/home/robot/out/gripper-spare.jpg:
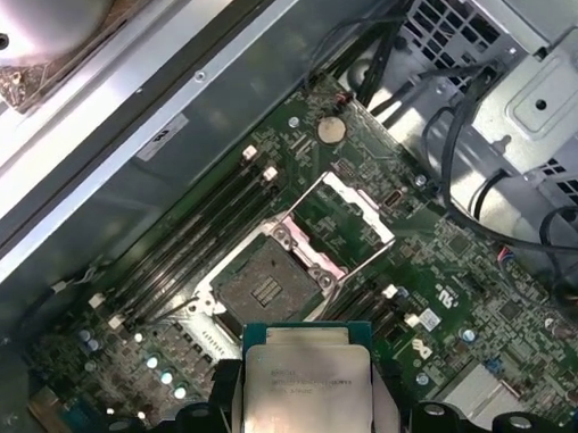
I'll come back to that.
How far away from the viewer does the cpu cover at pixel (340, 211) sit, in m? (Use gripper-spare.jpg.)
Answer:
Looking through the camera, the cpu cover at pixel (340, 211) is about 0.326 metres away.
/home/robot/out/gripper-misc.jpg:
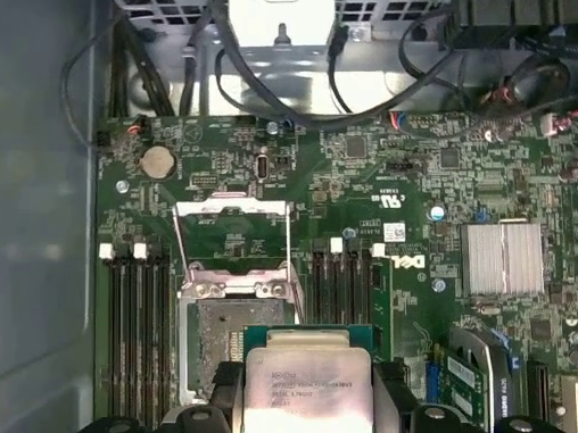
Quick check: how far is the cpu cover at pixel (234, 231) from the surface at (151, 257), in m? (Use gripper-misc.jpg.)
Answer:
The cpu cover at pixel (234, 231) and the surface at (151, 257) are 0.052 metres apart.
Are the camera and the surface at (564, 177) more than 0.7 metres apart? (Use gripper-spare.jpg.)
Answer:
No
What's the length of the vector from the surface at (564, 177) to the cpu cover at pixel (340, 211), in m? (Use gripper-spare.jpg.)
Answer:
Between the surface at (564, 177) and the cpu cover at pixel (340, 211), the distance is 0.159 metres.
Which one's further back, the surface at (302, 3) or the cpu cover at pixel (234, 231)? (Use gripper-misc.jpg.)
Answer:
Between the surface at (302, 3) and the cpu cover at pixel (234, 231), the more distant from the lens is the cpu cover at pixel (234, 231).
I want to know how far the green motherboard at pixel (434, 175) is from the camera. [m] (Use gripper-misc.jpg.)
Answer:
From the lens, the green motherboard at pixel (434, 175) is about 0.280 metres away.
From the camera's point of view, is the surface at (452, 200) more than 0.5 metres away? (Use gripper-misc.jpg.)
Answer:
No
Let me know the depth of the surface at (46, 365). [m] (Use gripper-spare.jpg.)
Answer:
The picture puts the surface at (46, 365) at a depth of 0.320 metres.
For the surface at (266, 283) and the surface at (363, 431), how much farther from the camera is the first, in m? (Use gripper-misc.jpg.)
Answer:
The difference in camera distance, the surface at (266, 283) minus the surface at (363, 431), is 0.118 metres.
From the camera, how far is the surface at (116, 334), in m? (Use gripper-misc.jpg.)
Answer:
The estimated depth of the surface at (116, 334) from the camera is 0.274 metres.
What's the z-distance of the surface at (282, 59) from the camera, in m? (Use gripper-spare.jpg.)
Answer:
The scene depth at the surface at (282, 59) is 0.257 metres.
